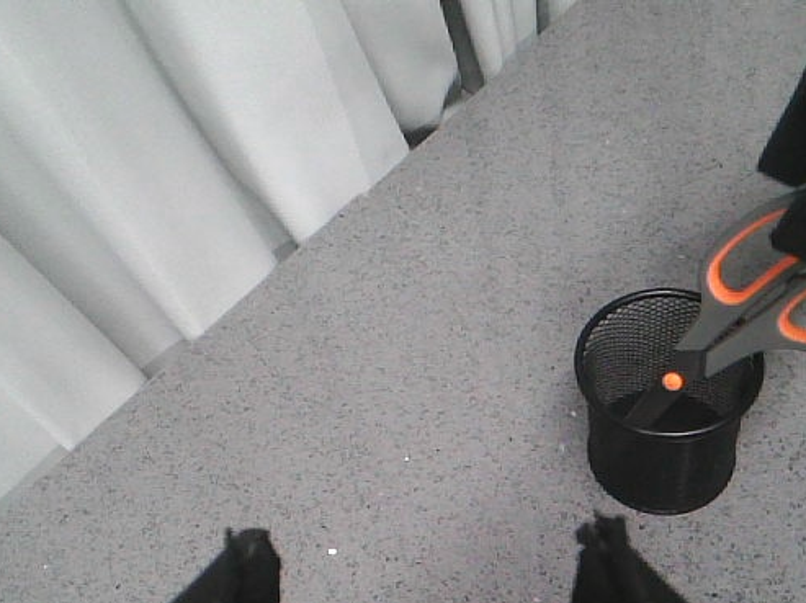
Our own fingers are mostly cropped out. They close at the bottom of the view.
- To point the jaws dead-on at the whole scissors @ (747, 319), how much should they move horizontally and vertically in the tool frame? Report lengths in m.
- The sideways and vertical offset from the gripper's axis to the whole scissors @ (747, 319) is 0.153 m to the right and 0.043 m down.
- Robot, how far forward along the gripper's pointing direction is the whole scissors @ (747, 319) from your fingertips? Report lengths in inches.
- Along the gripper's pointing direction, the whole scissors @ (747, 319) lies ahead of the fingertips by 10.3 in.
